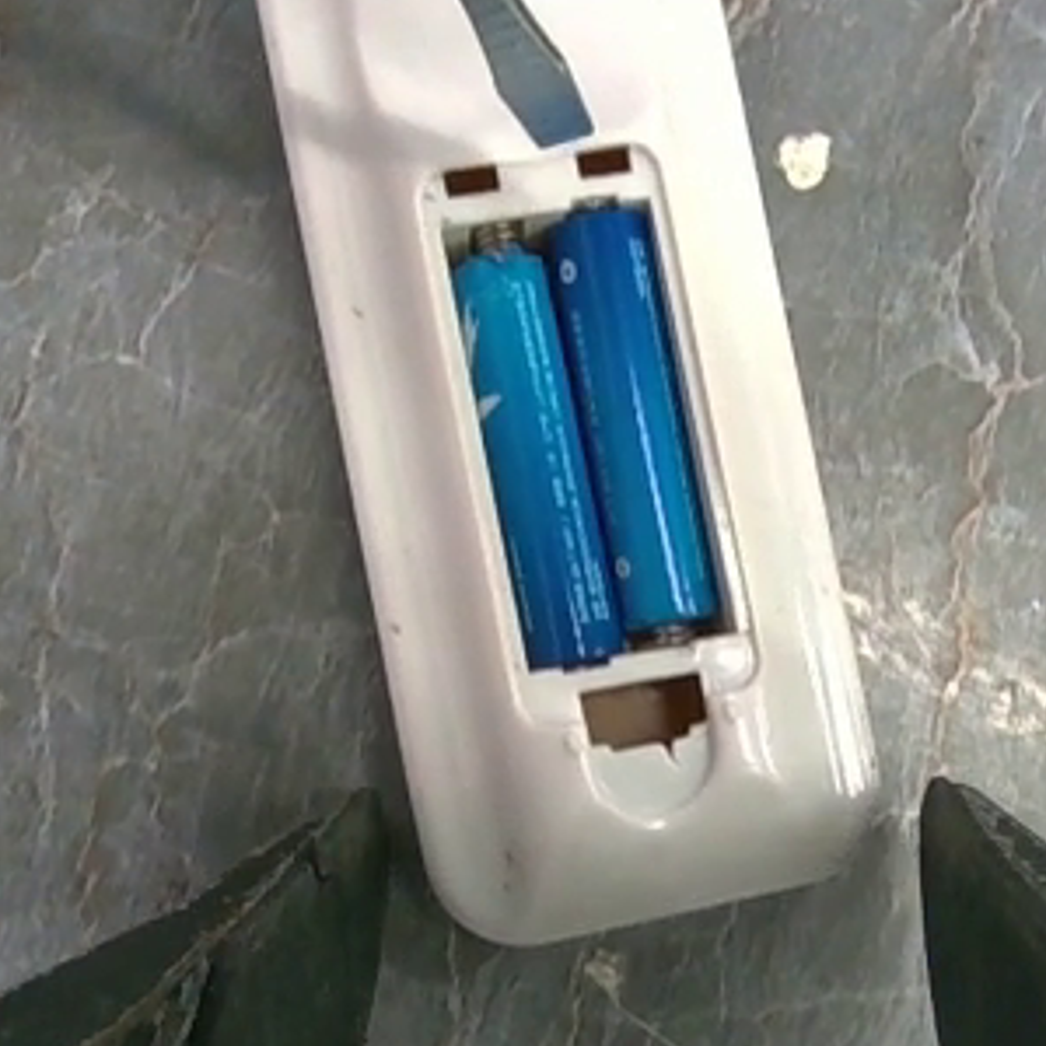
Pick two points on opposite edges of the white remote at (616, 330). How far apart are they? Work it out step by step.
Physical size ~ 4.6 cm
Edges: (335, 386), (778, 298)
Apparent size = sqrt((778 - 335)**2 + (386 - 298)**2) = 452 px
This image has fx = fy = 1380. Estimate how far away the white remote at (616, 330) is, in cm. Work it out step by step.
Distance = focal length * physical size / apparent size = 1380 * 4.6 / 452 = 14.0 cm
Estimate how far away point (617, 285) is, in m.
0.140
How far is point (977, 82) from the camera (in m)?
0.167
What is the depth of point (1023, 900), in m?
0.111
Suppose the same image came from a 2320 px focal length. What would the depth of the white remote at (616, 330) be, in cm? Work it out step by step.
Distance = focal length * physical size / apparent size = 2320 * 4.6 / 452 = 23.6 cm
